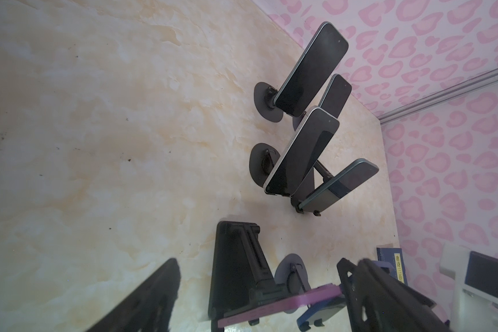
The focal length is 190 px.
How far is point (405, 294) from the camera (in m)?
0.07
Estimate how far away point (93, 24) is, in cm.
24.0
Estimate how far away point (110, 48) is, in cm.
24.6
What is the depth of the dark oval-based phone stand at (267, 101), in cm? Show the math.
True size ≈ 8.4 cm
Edge pixels: (262, 82), (272, 121)
Size in the image = √((272 − 262)² + (121 − 82)²) = 40 px
Depth = focal length × true size ÷ size in the image = 190 × 8.4 ÷ 40 = 39.9 cm
